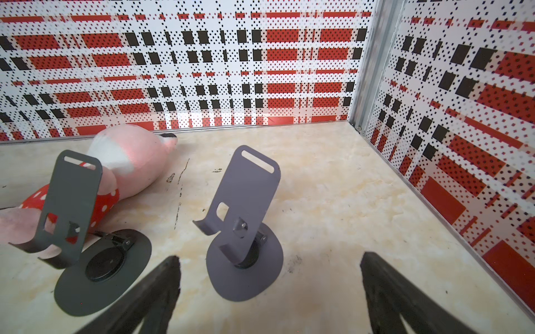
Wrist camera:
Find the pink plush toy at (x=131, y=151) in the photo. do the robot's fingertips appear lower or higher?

lower

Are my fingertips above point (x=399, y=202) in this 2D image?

no

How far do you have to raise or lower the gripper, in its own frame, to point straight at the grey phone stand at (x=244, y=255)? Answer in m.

down 0.044 metres

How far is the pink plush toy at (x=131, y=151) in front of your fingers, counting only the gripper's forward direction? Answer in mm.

about 158 millimetres

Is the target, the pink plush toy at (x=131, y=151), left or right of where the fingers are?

left

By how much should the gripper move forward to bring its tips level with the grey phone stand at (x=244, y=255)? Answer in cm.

about 4.3 centimetres

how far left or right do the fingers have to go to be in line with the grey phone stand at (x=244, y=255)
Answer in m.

left 0.020 metres

